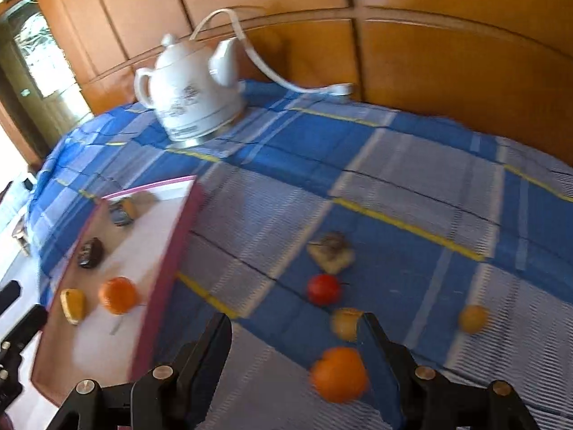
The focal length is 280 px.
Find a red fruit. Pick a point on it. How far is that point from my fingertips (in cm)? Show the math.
Where the fingertips would meet: pixel (295, 320), depth: about 12.9 cm
Red fruit: pixel (322, 288), depth: about 21.3 cm
Forward = object depth - fingertip depth = 21.3 - 12.9 = 8.4 cm
Right of the fingertips: about 2.2 cm
Down from the fingertips: about -0.2 cm
Straight-line distance = sqrt(forward^2 + right^2 + down^2) = sqrt(8.4^2 + 2.2^2 + (-0.2)^2) = 8.7 cm
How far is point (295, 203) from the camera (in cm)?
29.5
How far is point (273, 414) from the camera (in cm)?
17.7
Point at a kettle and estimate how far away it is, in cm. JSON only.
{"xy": [190, 89], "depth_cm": 35.0}
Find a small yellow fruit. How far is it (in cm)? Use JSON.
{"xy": [475, 316], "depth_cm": 17.3}
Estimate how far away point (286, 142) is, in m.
0.360
